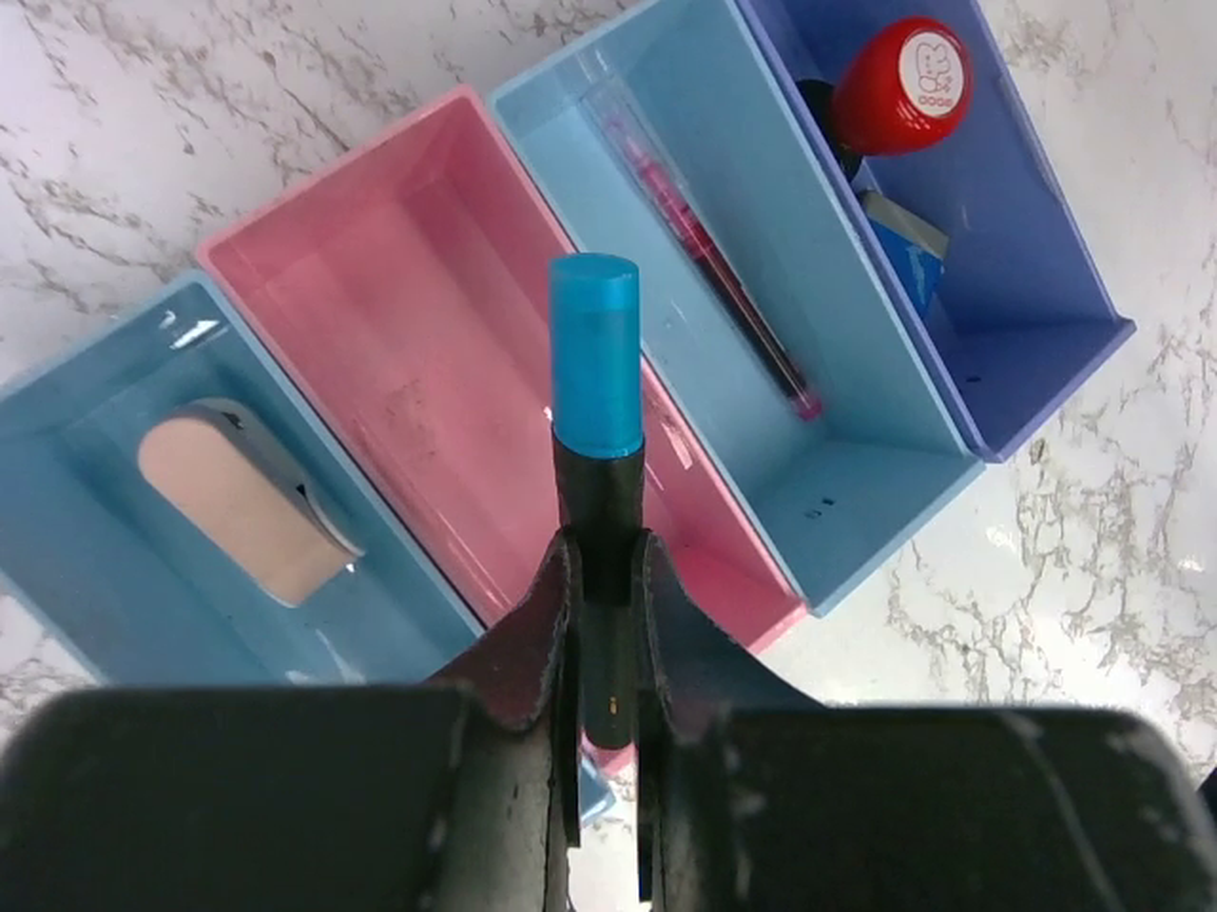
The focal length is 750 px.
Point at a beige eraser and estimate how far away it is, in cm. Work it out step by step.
Position in the image: (196, 456)
Opposite edges: (162, 424), (324, 582)
Size in pixels = sqrt((324 - 162)^2 + (582 - 424)^2) = 226 px
Real size ≈ 6.0 cm
Distance from the camera = focal length * real size / size in pixels = 750 * 6.0 / 226 = 19.9 cm
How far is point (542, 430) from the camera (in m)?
0.260
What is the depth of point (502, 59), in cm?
24.7
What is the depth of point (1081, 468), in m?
0.348
